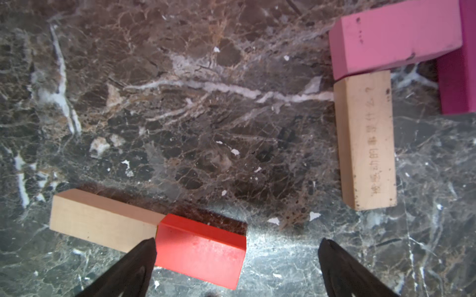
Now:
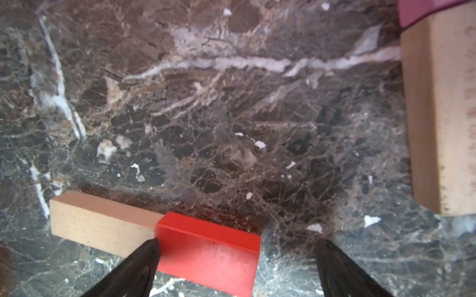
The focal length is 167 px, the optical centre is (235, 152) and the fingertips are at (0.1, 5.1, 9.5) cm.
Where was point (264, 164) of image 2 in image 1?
[237, 168]
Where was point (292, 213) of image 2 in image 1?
[257, 208]
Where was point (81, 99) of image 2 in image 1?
[81, 99]
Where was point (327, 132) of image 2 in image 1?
[285, 146]
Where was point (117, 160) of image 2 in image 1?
[109, 156]
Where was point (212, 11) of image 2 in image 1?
[204, 47]
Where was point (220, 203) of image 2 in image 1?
[199, 198]
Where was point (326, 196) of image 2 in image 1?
[283, 195]
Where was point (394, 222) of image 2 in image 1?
[330, 217]
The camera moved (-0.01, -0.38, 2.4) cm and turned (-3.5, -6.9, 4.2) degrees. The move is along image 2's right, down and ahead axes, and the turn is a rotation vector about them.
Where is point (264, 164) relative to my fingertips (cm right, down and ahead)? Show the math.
Match in image 1: (237, 168)
Lens distortion: small
Corrected for the turn = (237, 168) rotated by (3.5, 6.9, -4.2) degrees = (258, 157)
Disparity in y = 157 - 164 = -7 px, too small to triangulate
Depth by eye ≈ 9.4 cm
Right of the camera = (x - centre x) · depth / focal length = (264 - 235) · 9.4 / 167 = 1.6 cm
Down from the camera = (y - centre y) · depth / focal length = (164 - 152) · 9.4 / 167 = 0.7 cm
Offset = (right, down, depth) - fingertips = (1.6, 0.7, 9.4) - (0.1, 5.1, 9.5) = (1.5, -4.4, -0.1) cm
Between the fingers? no
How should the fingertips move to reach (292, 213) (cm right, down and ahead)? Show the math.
Match in image 1: (257, 208)
Lens distortion: small
Corrected for the turn = (257, 208) rotated by (3.5, 6.9, -4.2) degrees = (281, 196)
Disparity in y = 196 - 213 = -17 px
Pixels from centre = 196 - 152 = 44 px
Depth = (focal length · move down - pixels from centre · move ahead) / disparity = (167 · (-0.38) - 44 · 2.4) / (-17) = (-63.46 - 105.6) / (-17) = -169.06 / (-17) = 9.9 cm
Right of the camera ≈ 3.4 cm
Down from the camera ≈ 3.4 cm
Offset = (right, down, depth) - fingertips = (3.4, 3.4, 9.9) - (0.1, 5.1, 9.5) = (3.3, -1.7, 0.4) cm
Between the fingers? maybe
